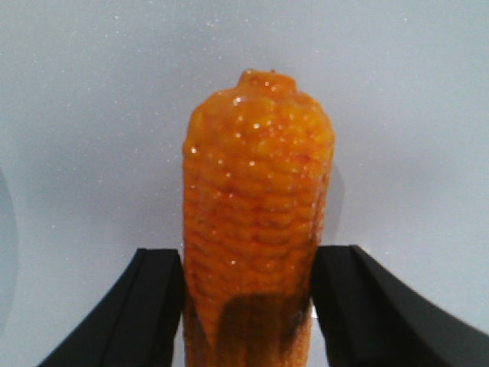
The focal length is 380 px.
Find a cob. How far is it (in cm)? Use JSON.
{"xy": [258, 145], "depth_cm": 9.1}
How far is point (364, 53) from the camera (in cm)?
13.4
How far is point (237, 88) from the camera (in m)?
0.099
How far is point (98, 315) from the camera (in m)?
0.082
